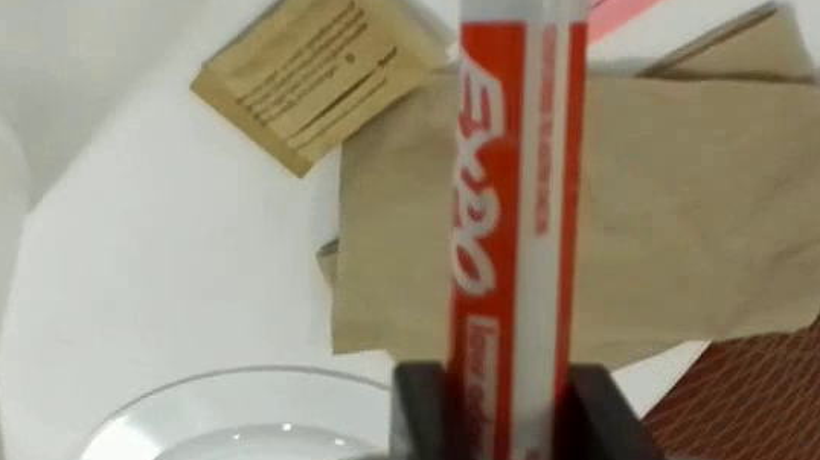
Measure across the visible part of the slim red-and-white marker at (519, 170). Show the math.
Physical size ~ 1.6 cm
Edges: (455, 168), (577, 172)
Size in the image = sqrt((577 - 455)**2 + (172 - 168)**2) = 122 px
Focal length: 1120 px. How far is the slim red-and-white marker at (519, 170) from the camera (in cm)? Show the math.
Depth = focal length * physical size / size in the image = 1120 * 1.6 / 122 = 14.7 cm
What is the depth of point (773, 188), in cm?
35.6
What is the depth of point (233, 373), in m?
0.420
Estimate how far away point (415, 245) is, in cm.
37.1
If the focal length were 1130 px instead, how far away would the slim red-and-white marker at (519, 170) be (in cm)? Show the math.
Depth = focal length * physical size / size in the image = 1130 * 1.6 / 122 = 14.8 cm
